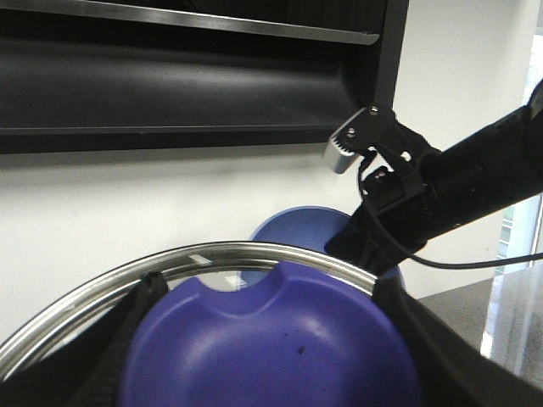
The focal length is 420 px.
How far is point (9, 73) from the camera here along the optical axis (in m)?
0.362

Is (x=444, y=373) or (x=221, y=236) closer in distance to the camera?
(x=444, y=373)

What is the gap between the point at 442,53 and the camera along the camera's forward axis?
24.95 inches

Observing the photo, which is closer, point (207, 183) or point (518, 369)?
point (207, 183)

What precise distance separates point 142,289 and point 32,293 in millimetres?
429

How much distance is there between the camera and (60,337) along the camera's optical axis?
14.6cm

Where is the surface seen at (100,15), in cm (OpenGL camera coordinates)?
(-14.6, 14.6, -35.9)

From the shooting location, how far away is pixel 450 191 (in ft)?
0.961

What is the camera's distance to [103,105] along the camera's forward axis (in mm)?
396

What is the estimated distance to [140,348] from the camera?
0.081 m

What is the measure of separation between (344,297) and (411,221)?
236 millimetres

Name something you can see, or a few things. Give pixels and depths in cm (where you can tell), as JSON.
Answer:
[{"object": "glass lid", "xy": [212, 258]}, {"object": "dark range hood", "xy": [170, 77], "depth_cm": 42.6}, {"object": "pot", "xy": [298, 231], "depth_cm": 38.9}]

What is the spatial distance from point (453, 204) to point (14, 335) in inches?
10.45

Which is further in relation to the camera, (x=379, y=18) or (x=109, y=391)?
(x=379, y=18)

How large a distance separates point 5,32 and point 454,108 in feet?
1.993

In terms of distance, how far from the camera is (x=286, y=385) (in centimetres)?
8.8

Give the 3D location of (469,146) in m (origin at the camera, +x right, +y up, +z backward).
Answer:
(0.136, 0.028, -0.290)

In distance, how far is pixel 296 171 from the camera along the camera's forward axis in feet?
1.881
